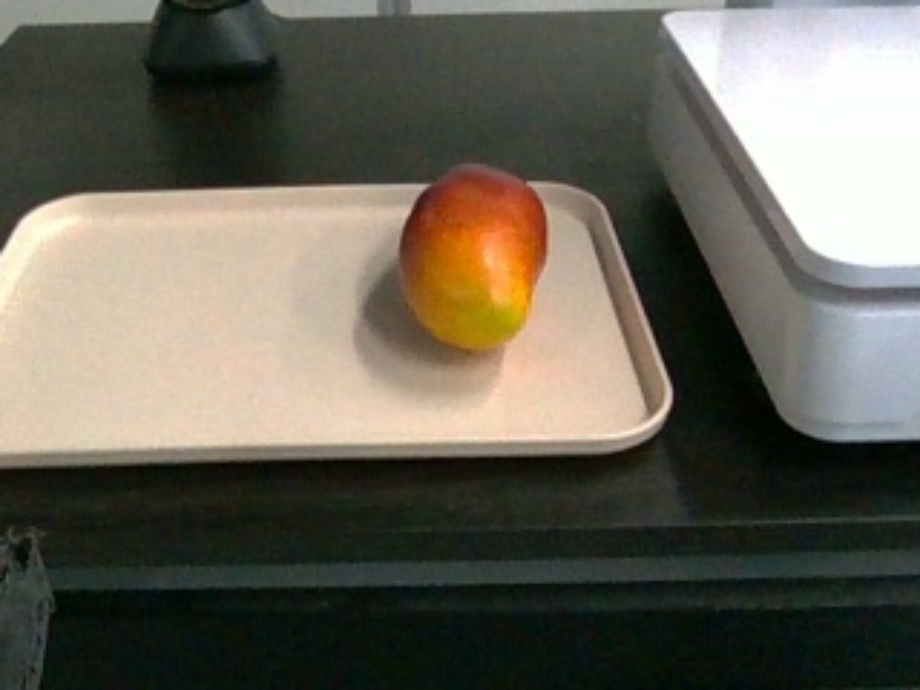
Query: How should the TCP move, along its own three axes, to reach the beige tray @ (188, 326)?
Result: Left: 4 in, down: 8 in, forward: 15 in.
